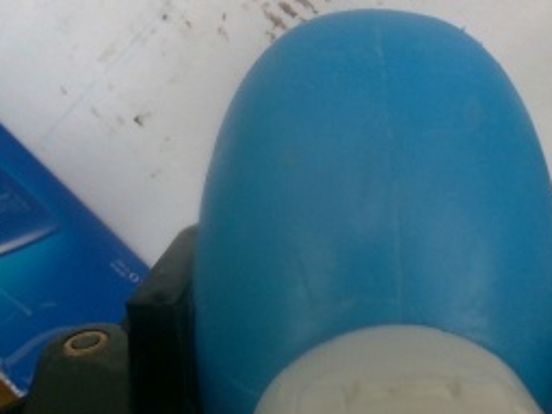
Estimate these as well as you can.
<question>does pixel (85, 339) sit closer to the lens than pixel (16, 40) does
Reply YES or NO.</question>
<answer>YES</answer>
